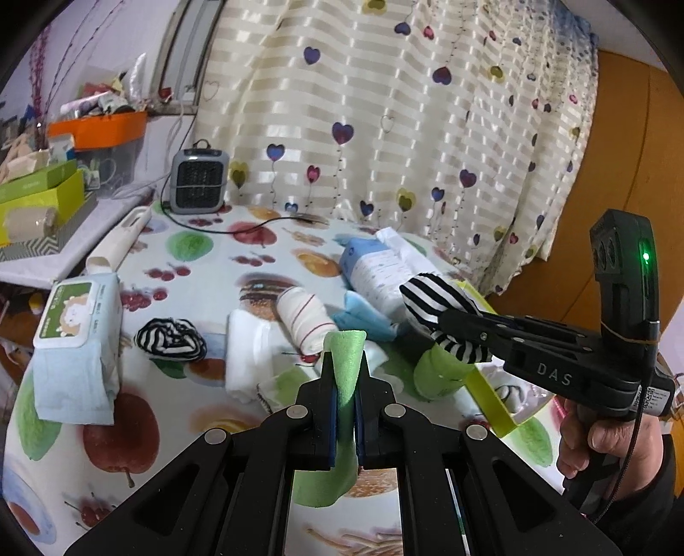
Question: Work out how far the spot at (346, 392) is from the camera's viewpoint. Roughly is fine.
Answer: 9 centimetres.

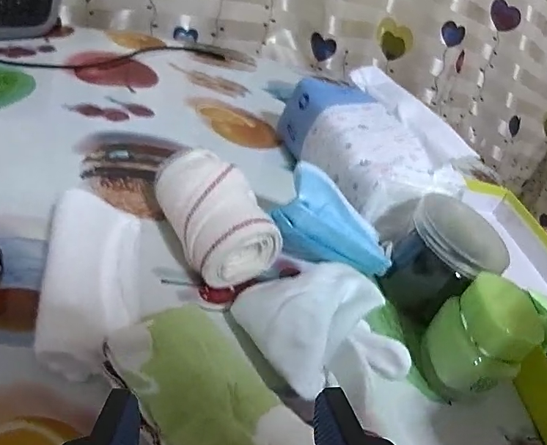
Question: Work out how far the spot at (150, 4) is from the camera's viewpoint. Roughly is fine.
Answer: 57 centimetres.

